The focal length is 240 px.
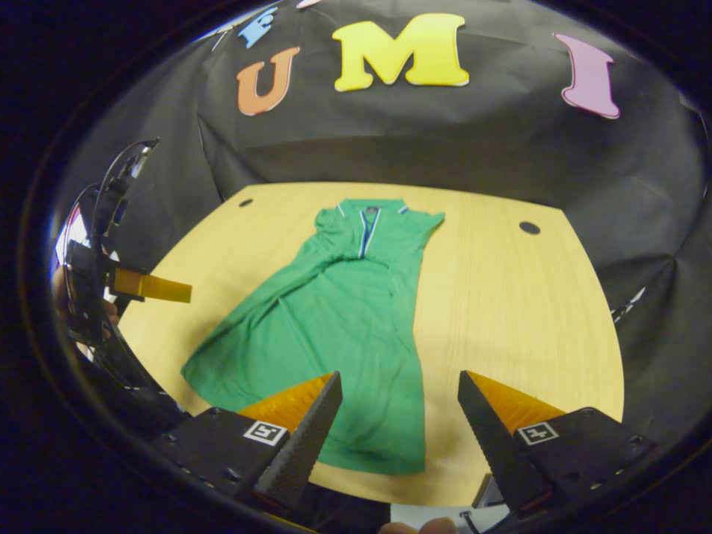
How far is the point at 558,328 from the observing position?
0.255 m

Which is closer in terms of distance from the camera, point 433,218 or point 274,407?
point 274,407

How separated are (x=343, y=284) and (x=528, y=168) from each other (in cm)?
55.3

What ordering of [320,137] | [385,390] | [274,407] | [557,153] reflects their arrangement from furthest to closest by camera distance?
[320,137] → [557,153] → [385,390] → [274,407]

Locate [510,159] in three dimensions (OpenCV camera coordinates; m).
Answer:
(0.370, -0.318, 0.446)

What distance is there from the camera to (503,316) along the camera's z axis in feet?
0.989

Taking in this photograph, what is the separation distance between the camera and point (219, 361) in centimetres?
30.7

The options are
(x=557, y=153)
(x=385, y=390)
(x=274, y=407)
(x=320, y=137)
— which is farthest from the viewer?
(x=320, y=137)

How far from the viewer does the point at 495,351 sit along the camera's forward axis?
26.3 cm

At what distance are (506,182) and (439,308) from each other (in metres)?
0.457

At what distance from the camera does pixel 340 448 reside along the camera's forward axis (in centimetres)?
20.6

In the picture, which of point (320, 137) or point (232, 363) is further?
point (320, 137)

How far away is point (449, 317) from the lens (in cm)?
32.3

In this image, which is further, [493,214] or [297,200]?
[297,200]

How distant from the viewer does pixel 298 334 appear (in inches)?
13.30

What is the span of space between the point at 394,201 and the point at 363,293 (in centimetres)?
32.1

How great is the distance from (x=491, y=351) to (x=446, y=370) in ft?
0.234

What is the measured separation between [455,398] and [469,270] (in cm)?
25.0

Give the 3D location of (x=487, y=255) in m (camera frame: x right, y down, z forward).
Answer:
(0.249, -0.027, 0.403)

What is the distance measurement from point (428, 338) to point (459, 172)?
498mm

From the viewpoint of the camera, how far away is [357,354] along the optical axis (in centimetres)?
30.4

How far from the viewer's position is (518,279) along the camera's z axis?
34.5cm

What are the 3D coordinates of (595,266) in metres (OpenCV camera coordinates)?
(0.692, -0.008, 0.433)
